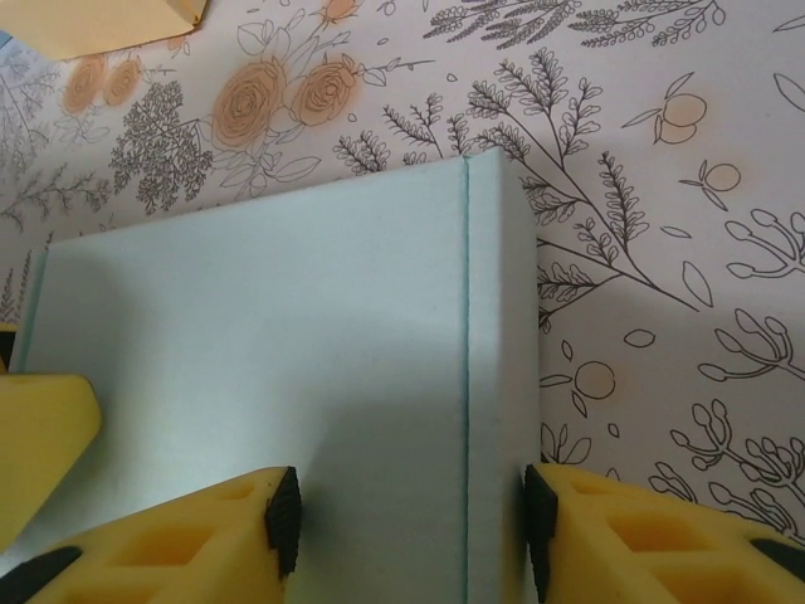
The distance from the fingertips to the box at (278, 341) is 4.1 cm.
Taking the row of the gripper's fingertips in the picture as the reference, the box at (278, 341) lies above it.
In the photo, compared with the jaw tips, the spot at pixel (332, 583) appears lower.
